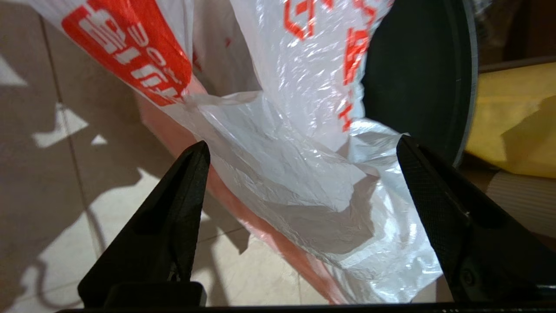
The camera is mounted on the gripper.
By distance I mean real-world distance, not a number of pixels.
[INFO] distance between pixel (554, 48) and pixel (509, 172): 38cm
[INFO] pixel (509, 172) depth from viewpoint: 68cm
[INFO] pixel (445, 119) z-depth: 29cm
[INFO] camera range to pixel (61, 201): 34cm
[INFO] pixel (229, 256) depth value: 46cm
